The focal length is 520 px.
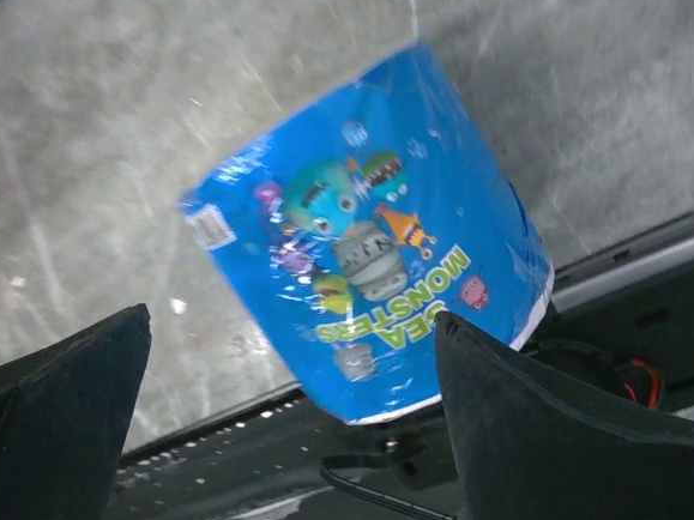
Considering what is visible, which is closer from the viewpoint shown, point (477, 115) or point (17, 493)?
point (17, 493)

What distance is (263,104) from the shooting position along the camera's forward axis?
251 millimetres

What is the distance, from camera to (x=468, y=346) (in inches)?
4.68

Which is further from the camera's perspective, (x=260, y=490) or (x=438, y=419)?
(x=260, y=490)

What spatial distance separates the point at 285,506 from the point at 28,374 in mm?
285

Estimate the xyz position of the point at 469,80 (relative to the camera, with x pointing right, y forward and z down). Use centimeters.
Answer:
(5.4, 23.6, -8.0)

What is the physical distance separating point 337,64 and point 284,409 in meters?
0.198

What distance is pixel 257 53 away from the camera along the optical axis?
24.2cm

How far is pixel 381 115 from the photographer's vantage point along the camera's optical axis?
0.156m

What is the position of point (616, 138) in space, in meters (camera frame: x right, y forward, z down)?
(0.119, 0.238, -0.054)

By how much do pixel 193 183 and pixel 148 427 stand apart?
0.563 feet

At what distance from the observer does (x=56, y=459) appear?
0.093 metres

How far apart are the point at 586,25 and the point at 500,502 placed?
0.203m

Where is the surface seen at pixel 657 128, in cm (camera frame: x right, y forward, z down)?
(13.5, 23.5, -5.7)

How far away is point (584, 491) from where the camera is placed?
70mm

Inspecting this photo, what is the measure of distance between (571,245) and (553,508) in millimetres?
200

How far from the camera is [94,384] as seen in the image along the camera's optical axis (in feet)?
0.354

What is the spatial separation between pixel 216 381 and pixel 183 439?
0.180 feet

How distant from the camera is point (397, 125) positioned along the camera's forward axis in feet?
0.519

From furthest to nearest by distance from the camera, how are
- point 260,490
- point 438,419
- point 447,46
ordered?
point 260,490 > point 438,419 > point 447,46

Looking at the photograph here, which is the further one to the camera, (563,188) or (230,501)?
(230,501)

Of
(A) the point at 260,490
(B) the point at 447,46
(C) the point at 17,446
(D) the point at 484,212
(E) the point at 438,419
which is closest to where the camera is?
(C) the point at 17,446

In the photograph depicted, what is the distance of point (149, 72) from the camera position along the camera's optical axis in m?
0.251
